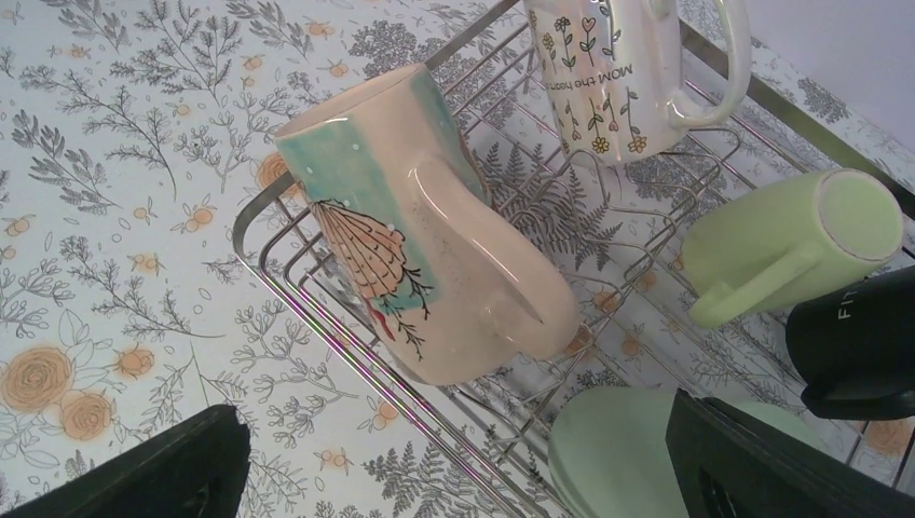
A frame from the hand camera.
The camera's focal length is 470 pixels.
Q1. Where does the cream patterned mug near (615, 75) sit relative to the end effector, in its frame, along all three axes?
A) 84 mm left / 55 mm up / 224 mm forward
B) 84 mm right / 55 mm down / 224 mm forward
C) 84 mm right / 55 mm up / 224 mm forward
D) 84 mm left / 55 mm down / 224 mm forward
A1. C) 84 mm right / 55 mm up / 224 mm forward

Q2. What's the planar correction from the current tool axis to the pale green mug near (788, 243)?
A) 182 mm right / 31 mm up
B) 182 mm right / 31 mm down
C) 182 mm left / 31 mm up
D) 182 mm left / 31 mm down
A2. B) 182 mm right / 31 mm down

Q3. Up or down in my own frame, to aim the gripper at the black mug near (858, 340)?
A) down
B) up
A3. A) down

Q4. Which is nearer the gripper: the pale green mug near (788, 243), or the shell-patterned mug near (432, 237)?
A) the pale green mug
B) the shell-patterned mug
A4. B) the shell-patterned mug

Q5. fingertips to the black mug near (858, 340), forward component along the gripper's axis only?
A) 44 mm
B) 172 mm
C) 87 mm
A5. B) 172 mm

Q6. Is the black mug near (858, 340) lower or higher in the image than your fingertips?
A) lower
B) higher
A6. B) higher

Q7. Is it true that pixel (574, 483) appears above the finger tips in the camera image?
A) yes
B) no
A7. B) no

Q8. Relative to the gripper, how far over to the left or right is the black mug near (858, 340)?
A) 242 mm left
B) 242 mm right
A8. B) 242 mm right

